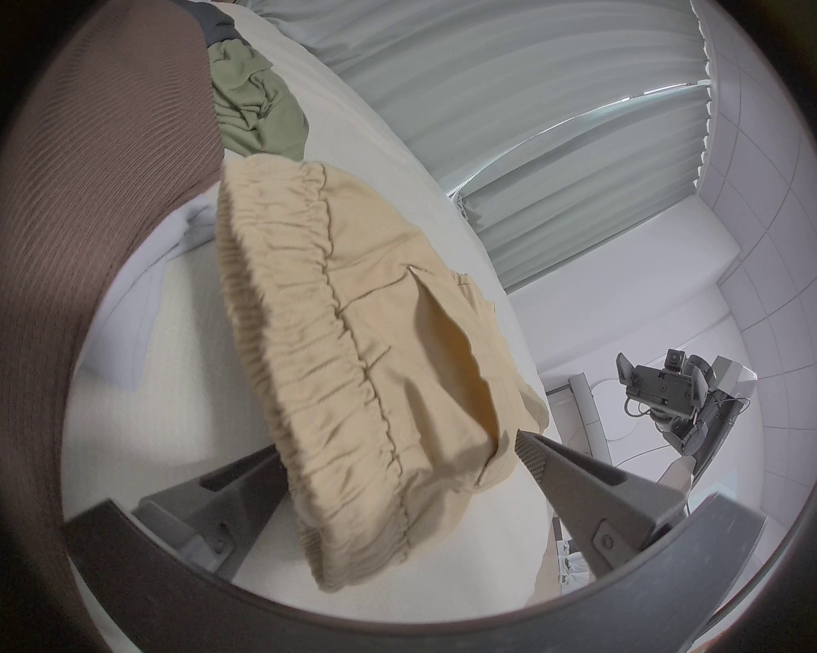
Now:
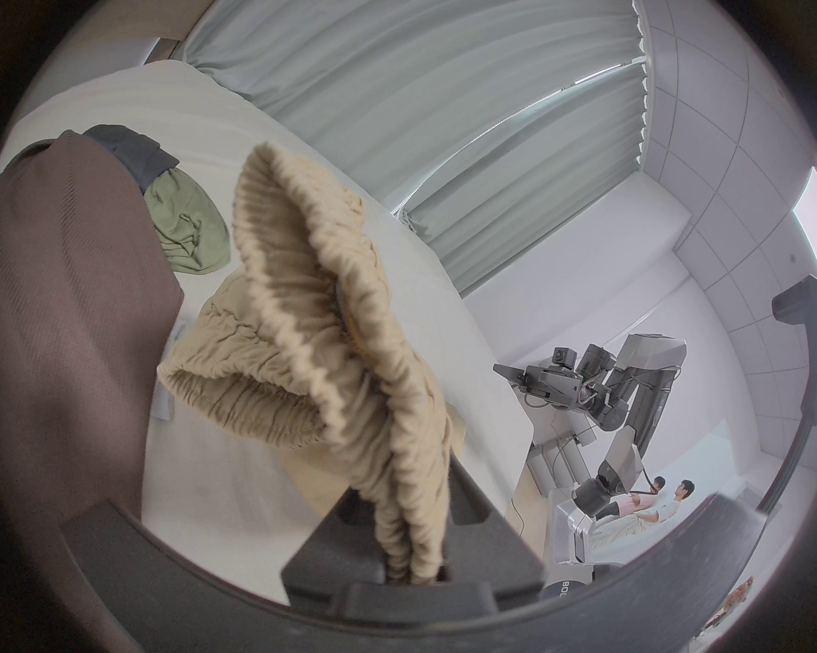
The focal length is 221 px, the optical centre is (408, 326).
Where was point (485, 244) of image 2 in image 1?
[536, 244]
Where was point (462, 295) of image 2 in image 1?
[507, 292]
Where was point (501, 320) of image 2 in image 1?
[539, 326]
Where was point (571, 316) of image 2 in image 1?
[611, 334]
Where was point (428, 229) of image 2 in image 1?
[481, 218]
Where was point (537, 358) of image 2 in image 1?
[568, 371]
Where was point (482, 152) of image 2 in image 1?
[549, 146]
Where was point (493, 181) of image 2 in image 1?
[555, 178]
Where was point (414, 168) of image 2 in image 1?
[477, 151]
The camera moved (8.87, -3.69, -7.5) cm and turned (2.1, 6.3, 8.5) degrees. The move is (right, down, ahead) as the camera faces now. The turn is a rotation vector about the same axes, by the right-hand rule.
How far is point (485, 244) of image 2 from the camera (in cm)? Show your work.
Match in image 1: (536, 244)
Lens distortion: too large to triangulate
Depth by eye ≈ 183.7 cm
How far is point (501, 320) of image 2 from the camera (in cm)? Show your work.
Match in image 1: (539, 326)
Lens distortion: too large to triangulate
Depth by eye ≈ 215.7 cm
